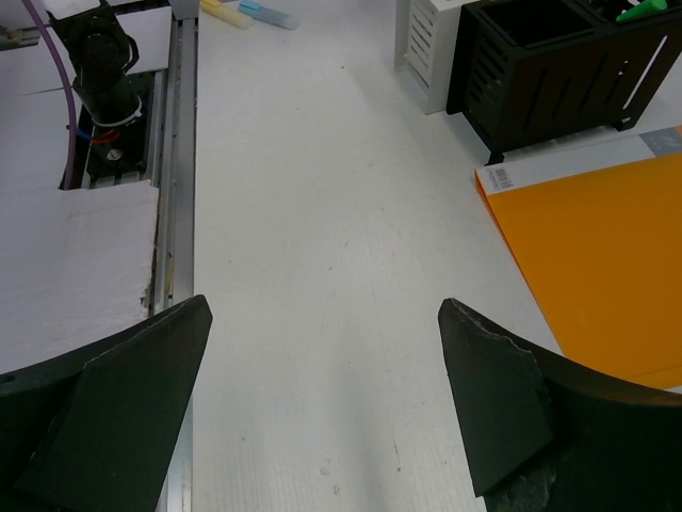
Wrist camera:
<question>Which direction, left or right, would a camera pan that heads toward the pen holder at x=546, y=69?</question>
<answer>right</answer>
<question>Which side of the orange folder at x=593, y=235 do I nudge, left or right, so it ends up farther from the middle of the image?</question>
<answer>left</answer>
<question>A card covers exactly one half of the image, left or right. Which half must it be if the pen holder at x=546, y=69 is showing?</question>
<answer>left</answer>
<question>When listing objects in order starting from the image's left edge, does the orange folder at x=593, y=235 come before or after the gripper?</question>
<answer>after</answer>
